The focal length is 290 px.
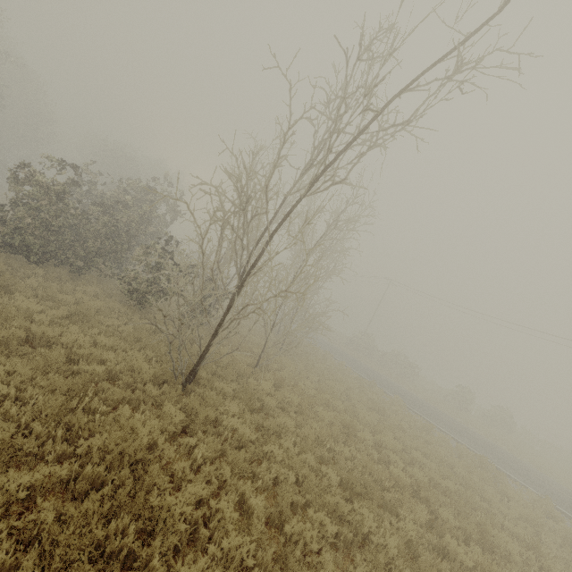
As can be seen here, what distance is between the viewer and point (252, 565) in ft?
13.3

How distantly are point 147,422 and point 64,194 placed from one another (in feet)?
36.4

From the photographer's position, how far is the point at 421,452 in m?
12.2

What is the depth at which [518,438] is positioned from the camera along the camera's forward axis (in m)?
31.0

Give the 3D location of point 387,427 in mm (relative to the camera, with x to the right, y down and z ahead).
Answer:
(4445, 6207, 12531)

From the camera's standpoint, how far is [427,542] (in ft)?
22.0

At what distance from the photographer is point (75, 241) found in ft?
46.2

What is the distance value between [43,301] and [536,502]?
20914 mm

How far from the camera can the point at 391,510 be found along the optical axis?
23.7ft

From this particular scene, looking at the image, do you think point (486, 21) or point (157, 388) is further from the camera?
point (157, 388)

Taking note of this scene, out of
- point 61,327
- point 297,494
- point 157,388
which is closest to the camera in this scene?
point 297,494

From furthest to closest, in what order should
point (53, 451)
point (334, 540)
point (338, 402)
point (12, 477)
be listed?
point (338, 402) → point (334, 540) → point (53, 451) → point (12, 477)

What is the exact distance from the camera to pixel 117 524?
150 inches

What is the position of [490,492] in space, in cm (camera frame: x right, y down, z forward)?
(795, 805, 1113)

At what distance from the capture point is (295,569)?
172 inches

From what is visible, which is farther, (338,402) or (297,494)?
(338,402)

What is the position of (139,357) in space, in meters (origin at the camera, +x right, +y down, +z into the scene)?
(-4.37, 2.12, 8.55)

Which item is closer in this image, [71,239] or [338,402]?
[338,402]

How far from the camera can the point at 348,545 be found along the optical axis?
18.5ft

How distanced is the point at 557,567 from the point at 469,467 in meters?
4.30
